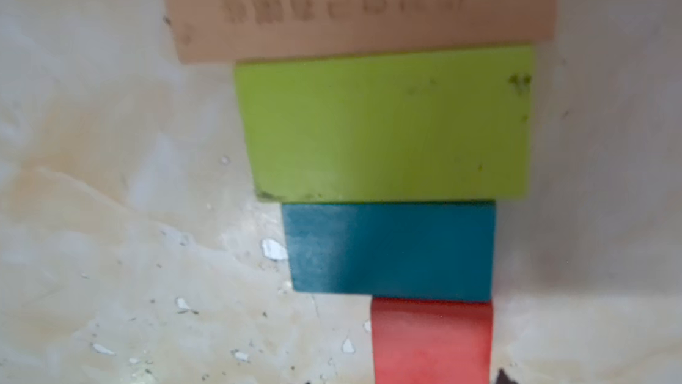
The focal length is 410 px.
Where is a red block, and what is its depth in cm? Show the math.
Position in the image: (432, 350)
Edges: (373, 349), (491, 354)
Size in pixels = sqrt((491 - 373)**2 + (354 - 349)**2) = 118 px
True size ~ 3.0 cm
Depth = focal length * true size / size in pixels = 410 * 3.0 / 118 = 10.4 cm
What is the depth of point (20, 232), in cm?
12.6
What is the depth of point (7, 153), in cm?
11.6
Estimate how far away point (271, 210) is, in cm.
11.3
